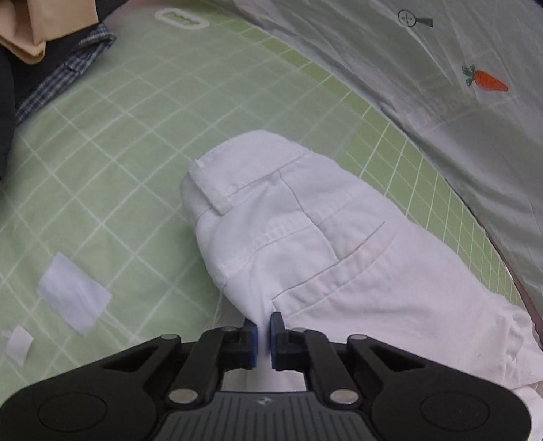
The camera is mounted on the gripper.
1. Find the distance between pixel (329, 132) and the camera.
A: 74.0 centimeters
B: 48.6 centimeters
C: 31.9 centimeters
C
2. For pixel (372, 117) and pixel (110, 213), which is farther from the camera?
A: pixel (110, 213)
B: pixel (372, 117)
B
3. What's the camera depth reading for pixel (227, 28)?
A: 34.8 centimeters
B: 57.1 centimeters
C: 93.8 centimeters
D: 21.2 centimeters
A
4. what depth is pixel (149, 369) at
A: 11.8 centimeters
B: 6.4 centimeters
B
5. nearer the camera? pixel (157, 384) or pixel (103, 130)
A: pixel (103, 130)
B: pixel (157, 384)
B
